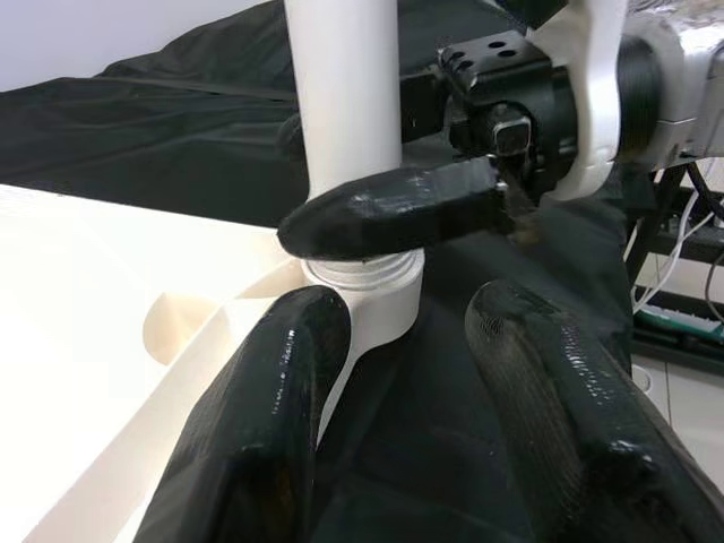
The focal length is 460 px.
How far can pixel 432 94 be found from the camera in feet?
0.590

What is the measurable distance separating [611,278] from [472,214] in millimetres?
133

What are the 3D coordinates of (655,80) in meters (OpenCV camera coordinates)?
(0.094, -0.062, 0.148)

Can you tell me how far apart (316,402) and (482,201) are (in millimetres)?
77

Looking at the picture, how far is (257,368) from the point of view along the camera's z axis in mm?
65

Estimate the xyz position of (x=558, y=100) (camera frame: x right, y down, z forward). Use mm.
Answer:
(59, -52, 141)

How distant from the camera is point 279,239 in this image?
0.150m

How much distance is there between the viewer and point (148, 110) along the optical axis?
0.404m

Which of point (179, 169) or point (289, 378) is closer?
point (289, 378)

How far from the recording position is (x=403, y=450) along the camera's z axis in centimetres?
15.9

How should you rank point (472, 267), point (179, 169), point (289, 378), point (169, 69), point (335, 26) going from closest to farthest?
point (289, 378)
point (335, 26)
point (472, 267)
point (179, 169)
point (169, 69)

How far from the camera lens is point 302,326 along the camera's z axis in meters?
0.076

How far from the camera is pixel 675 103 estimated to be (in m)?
0.148

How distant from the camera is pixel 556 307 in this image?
0.256 ft

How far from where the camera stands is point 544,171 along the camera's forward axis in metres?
0.150

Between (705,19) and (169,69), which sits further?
(169,69)

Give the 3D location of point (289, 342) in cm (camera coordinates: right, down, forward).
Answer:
(-1.2, 1.1, 7.0)

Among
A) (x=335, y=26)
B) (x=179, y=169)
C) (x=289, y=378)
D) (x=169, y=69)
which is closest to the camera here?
(x=289, y=378)

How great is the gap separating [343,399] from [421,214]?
0.285 feet

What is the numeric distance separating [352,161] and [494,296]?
80mm

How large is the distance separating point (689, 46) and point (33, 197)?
0.269m

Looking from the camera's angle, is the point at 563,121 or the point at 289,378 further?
the point at 563,121

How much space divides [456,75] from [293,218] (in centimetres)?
7.3
